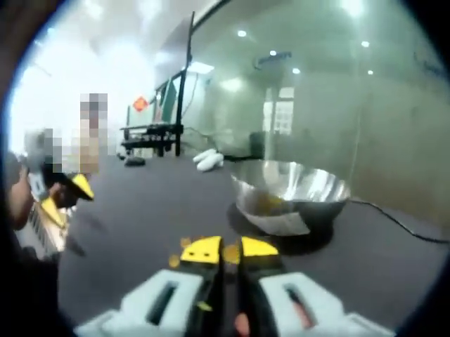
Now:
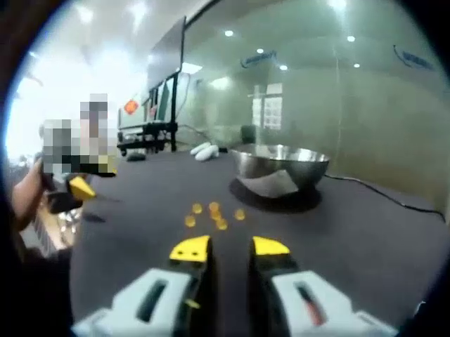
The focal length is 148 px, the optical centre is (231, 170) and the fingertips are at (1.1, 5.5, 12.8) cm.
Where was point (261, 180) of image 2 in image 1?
[263, 218]
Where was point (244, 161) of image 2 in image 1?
[243, 192]
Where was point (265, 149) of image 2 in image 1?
[275, 167]
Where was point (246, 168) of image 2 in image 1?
[246, 201]
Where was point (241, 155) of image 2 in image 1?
[240, 185]
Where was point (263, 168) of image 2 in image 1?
[266, 203]
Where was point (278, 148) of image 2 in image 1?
[290, 167]
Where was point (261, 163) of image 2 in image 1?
[263, 199]
